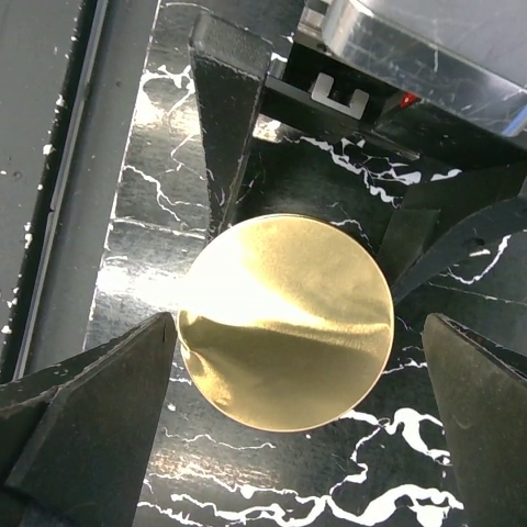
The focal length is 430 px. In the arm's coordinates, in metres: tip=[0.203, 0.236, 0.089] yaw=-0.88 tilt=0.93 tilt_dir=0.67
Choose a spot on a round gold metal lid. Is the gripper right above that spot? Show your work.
Round gold metal lid: pixel (284, 323)
Where the gripper would land: (297, 322)
Gap right in the picture ≈ -0.005 m
Gap up in the picture ≈ 0.000 m
Picture right, in the arm's axes = (cos(yaw), sin(yaw)) = (cos(-0.88), sin(-0.88)) = (0.637, -0.771)
Picture up, in the arm's axes = (-sin(yaw), cos(yaw)) = (0.771, 0.637)
Move = gap right × picture right + gap up × picture up = -0.005 × (0.637, -0.771) + 0.000 × (0.771, 0.637) = (-0.003, 0.004) m
Target = tip + move = (0.203, 0.236) + (-0.003, 0.004) = (0.200, 0.240) m
Distance to move = √((-0.003)² + 0.004²) = 0.005 m
Lined up (within 0.02 m)? 0.005 < 0.02, so yes
